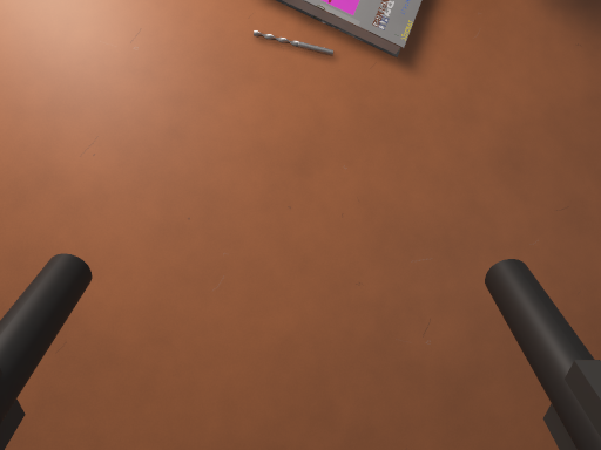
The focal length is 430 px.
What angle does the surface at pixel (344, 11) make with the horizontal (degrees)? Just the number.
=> 1
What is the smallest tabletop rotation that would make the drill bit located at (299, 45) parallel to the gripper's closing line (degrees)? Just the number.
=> 9
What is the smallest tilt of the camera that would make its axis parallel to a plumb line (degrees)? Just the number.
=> 15
